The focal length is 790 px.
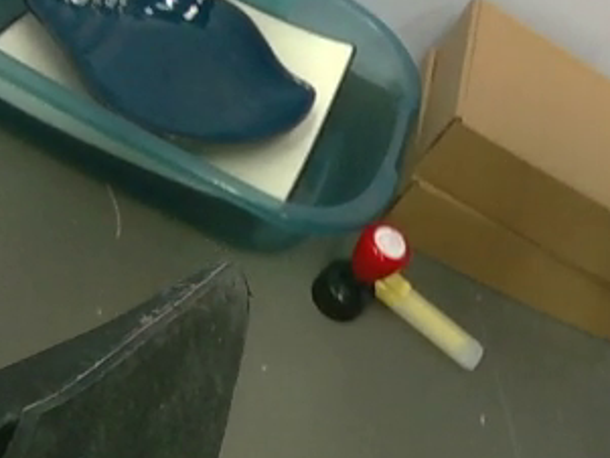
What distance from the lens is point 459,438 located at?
21.84 inches

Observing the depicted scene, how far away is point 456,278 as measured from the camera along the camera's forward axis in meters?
0.644

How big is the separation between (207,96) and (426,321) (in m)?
0.225

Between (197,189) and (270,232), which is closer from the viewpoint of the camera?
(197,189)

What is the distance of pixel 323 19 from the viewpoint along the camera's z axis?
652 mm

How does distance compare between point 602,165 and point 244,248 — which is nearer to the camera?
point 244,248

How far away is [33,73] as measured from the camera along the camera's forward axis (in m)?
0.469

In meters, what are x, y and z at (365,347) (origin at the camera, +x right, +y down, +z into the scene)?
(0.044, 0.083, 0.566)

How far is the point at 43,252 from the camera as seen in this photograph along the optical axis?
50.9 centimetres

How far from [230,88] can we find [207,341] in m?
0.446

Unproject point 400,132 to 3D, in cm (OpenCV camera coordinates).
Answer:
(7.1, -7.1, 58.2)

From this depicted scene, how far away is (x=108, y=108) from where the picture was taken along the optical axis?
0.513 metres

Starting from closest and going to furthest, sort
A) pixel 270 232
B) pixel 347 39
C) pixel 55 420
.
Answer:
pixel 55 420, pixel 270 232, pixel 347 39

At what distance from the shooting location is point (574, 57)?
0.689 metres

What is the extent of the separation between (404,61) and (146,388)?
55.9 cm

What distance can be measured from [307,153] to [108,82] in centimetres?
13.9

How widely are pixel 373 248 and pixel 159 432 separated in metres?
0.409

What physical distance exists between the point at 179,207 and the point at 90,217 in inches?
2.14

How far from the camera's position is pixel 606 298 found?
0.639 metres

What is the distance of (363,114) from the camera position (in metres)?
0.623

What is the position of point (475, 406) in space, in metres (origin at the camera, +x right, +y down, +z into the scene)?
(0.125, 0.130, 0.576)

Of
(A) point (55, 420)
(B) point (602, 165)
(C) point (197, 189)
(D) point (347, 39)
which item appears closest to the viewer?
(A) point (55, 420)
